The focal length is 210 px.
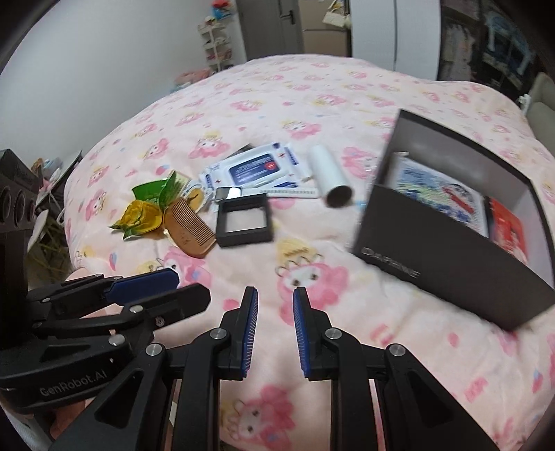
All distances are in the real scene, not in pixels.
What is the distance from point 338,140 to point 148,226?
1.181ft

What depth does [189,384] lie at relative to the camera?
5.0cm

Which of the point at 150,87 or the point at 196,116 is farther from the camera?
the point at 150,87

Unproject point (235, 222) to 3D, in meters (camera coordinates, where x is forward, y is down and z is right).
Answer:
(0.278, -0.020, -0.052)

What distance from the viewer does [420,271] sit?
7.46 inches

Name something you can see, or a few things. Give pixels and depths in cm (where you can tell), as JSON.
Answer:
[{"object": "red card", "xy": [508, 229]}, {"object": "white roll", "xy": [327, 175], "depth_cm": 27.4}, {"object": "black box", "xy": [447, 257], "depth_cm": 15.2}, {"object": "brown comb", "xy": [189, 231], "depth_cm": 27.9}]

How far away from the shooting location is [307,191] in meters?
0.30

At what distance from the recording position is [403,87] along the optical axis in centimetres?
57.7

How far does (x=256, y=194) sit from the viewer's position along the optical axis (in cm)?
28.4

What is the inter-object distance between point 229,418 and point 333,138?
0.46 metres

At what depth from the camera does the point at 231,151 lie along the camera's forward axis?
1.253ft

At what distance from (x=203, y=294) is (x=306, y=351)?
7.6 cm

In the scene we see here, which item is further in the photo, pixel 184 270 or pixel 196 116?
pixel 196 116

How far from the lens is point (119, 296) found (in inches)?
4.59

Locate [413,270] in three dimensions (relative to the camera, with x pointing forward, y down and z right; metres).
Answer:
(0.196, 0.036, 0.151)

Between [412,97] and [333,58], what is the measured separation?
1.747 ft

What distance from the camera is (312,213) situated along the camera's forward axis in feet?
0.90

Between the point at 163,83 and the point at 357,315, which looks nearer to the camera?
the point at 357,315
